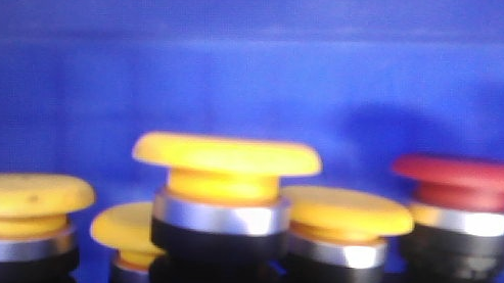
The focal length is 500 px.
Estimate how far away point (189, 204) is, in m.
0.093
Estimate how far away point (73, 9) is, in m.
0.138
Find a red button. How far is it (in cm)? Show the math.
Location: (461, 184)
Endpoints: (451, 208), (456, 158)
Size in the image = sqrt((456 - 451)^2 + (208 - 158)^2) = 50 px
Real size ≈ 1.3 cm
Depth = focal length * real size / size in the image = 500 * 1.3 / 50 = 13.0 cm
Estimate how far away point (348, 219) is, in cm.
12.2
